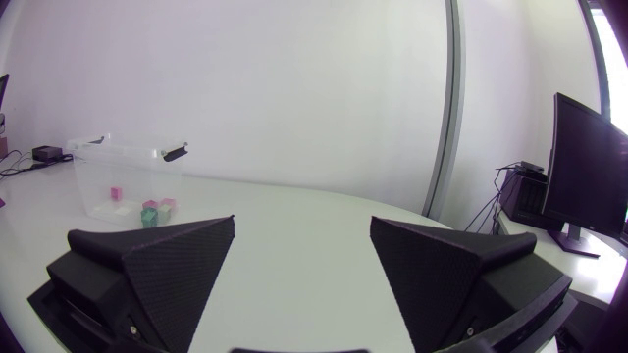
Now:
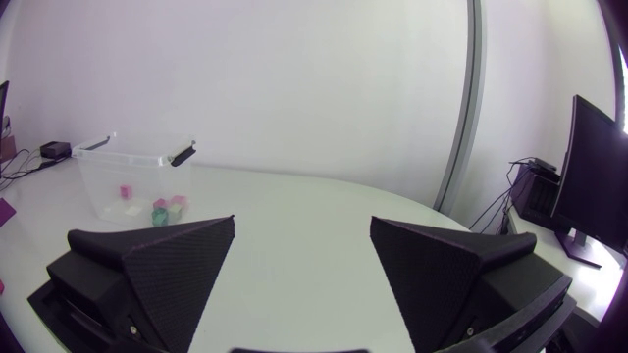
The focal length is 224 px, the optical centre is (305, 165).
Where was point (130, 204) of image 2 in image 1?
[120, 205]
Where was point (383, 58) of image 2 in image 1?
[367, 72]
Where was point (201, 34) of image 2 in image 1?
[196, 48]
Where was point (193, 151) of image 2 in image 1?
[185, 152]
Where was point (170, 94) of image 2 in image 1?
[163, 104]
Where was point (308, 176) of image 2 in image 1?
[296, 187]
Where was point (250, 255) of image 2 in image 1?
[239, 254]
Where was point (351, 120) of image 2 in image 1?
[337, 132]
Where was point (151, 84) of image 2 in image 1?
[145, 94]
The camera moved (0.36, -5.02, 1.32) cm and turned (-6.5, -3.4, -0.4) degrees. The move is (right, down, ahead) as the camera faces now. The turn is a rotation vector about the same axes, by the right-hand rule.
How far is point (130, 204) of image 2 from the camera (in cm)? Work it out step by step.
In image 1: (120, 205)
Lens distortion: too large to triangulate
Depth ~ 35.7 cm
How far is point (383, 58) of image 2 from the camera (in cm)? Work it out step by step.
In image 1: (367, 72)
Lens distortion: too large to triangulate
Depth ~ 69.2 cm
